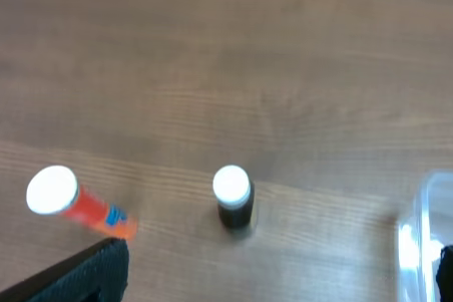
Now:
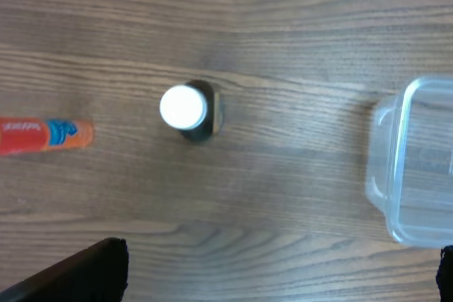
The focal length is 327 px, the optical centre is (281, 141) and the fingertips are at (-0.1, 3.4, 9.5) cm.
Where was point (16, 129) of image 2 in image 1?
[90, 197]
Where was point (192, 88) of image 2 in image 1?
[242, 169]
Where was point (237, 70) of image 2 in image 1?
[271, 180]
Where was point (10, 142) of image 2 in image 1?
[83, 205]
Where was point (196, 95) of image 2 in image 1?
[244, 175]
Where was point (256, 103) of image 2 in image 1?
[287, 209]
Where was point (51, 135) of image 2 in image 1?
[109, 213]
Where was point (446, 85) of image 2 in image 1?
out of view
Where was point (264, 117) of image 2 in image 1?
[295, 222]
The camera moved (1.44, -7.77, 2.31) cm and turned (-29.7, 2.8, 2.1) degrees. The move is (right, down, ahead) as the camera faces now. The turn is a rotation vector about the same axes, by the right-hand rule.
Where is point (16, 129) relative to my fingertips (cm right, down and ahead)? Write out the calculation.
Same point in image 1: (90, 197)
Lens distortion: small
With the camera's turn undone = (90, 197) rotated by (29.7, -2.8, -2.1) degrees = (58, 29)
Shift in y = 29 - 129 = -100 px
Pixels from centre = 29 - 141 = -112 px
Depth = (focal length · move down - pixels from centre · move ahead) / shift = (327 · (-7.77) - (-112) · 2.31) / (-100) = (-2540.79 - (-258.72)) / (-100) = -2282.07 / (-100) = 22.8 cm
Right of the camera ≈ -18.8 cm
Down from the camera ≈ -0.8 cm
From the fingertips = (right, down, depth) - fingertips = (-18.8, -0.8, 22.8) - (-0.1, 3.4, 9.5) = (-18.7, -4.2, 13.3) cm
Between the fingers? no
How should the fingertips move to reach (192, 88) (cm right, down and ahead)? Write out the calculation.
Same point in image 1: (242, 169)
Lens distortion: small
With the camera's turn undone = (242, 169) rotated by (29.7, -2.8, -2.1) degrees = (218, -9)
Shift in y = -9 - 88 = -97 px
Pixels from centre = -9 - 141 = -150 px
Depth = (focal length · move down - pixels from centre · move ahead) / shift = (327 · (-7.77) - (-150) · 2.31) / (-97) = (-2540.79 - (-346.5)) / (-97) = -2194.29 / (-97) = 22.6 cm
Right of the camera = (x - centre x) · depth / focal length = (192 - 281) · 22.6 / 327 = -6.2 cm
Down from the camera = (y - centre y) · depth / focal length = (88 - 141) · 22.6 / 327 = -3.7 cm
From the fingertips = (right, down, depth) - fingertips = (-6.2, -3.7, 22.6) - (-0.1, 3.4, 9.5) = (-6.1, -7.1, 13.1) cm
Between the fingers? no
